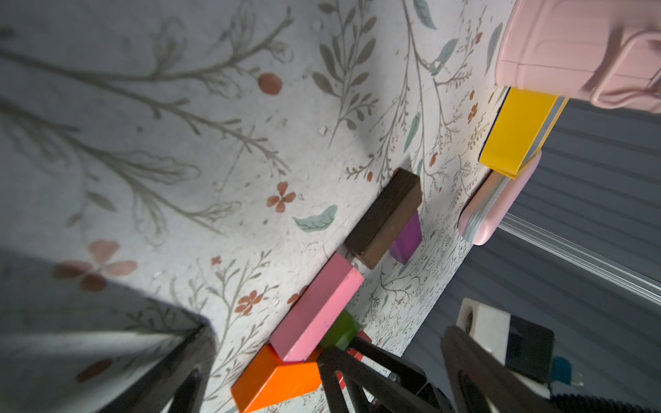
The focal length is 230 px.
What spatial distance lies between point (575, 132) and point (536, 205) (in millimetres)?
269

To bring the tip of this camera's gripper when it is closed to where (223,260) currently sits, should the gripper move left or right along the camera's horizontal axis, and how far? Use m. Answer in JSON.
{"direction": "left", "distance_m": 0.040}

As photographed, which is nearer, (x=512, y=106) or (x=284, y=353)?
(x=284, y=353)

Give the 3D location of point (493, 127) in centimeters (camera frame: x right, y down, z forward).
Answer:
(18.5, -8.5, 26.2)

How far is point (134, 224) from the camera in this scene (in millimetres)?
61

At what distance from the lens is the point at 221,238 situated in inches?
3.22

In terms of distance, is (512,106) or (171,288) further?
(512,106)

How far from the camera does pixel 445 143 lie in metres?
0.19

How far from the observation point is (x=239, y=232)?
8.6 cm

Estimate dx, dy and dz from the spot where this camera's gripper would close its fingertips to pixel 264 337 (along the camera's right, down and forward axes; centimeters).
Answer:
(-3.6, 1.7, 3.3)

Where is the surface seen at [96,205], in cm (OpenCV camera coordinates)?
(-5.5, 0.0, 5.4)

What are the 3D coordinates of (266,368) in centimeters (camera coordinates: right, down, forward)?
(-3.4, 8.1, 12.3)

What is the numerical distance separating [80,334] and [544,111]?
0.34 metres

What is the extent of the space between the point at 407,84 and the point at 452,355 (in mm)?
115

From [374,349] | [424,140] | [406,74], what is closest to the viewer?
[406,74]

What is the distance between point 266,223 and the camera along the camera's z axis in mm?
93

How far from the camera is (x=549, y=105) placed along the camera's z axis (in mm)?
218

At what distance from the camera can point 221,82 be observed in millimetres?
61

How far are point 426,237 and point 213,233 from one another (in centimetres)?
25.4

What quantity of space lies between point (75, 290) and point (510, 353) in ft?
0.61

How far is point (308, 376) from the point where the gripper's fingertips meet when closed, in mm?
85

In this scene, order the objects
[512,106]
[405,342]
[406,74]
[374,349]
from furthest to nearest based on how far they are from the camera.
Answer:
1. [405,342]
2. [512,106]
3. [374,349]
4. [406,74]

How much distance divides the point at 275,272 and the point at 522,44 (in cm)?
22.6

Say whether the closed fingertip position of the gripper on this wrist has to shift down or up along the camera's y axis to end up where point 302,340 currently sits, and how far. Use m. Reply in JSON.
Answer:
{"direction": "down", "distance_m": 0.019}

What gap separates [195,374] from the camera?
0.08m

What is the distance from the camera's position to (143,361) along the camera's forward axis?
8.1 centimetres
